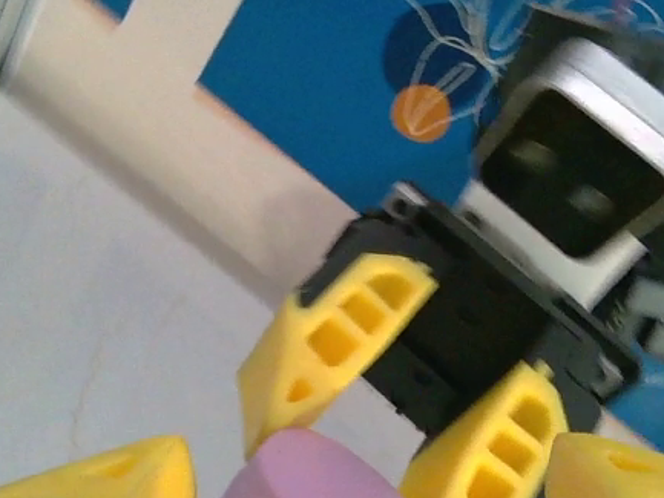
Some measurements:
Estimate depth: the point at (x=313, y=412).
139mm.
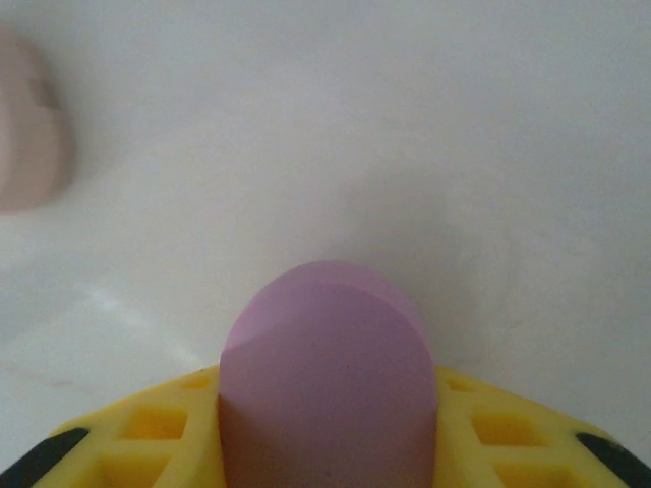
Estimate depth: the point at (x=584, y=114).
98mm.
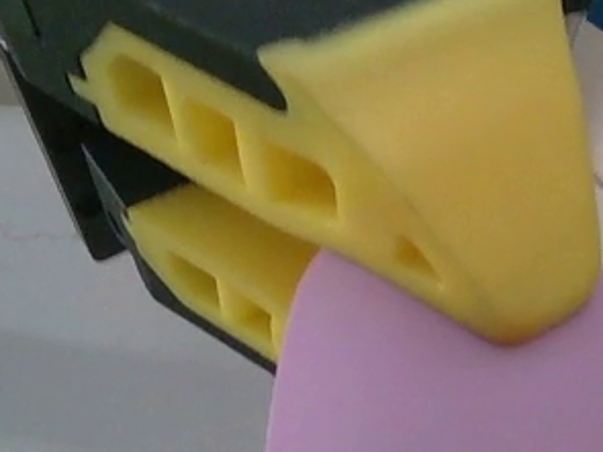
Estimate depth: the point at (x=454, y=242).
77mm.
